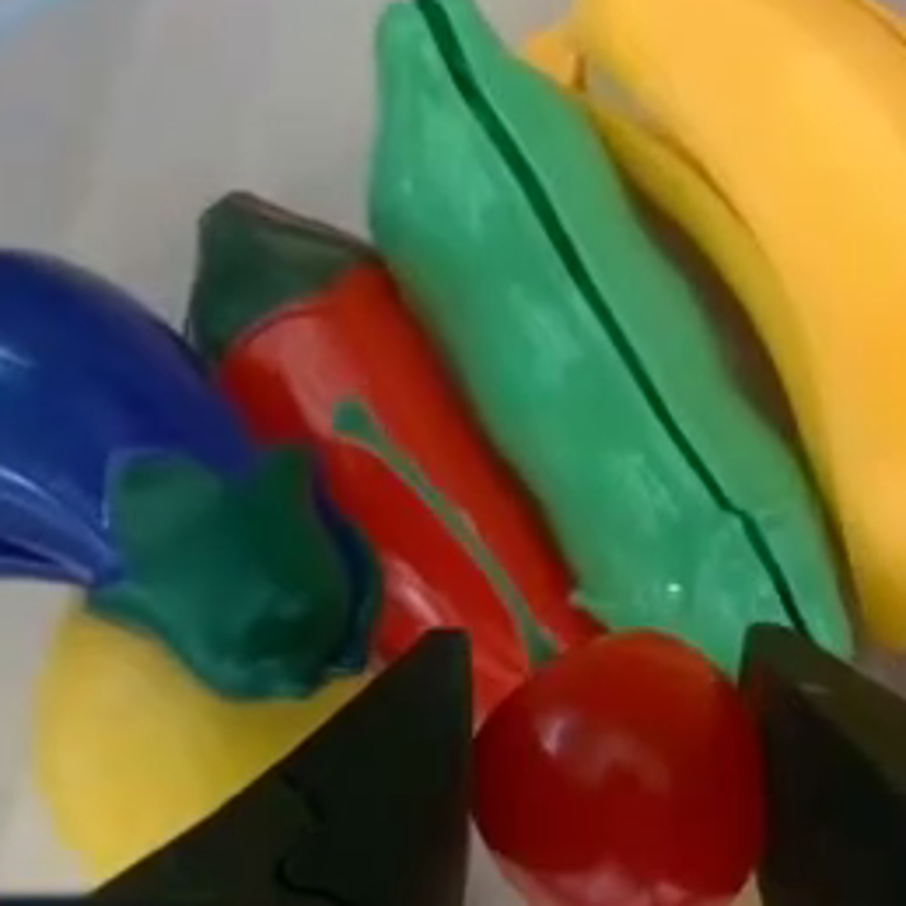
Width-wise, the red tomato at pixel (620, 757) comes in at 2.3 centimeters.
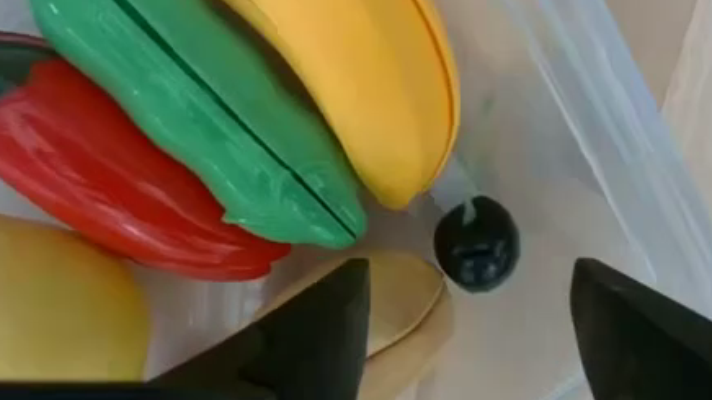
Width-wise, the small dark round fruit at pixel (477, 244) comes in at 2.2 centimeters.
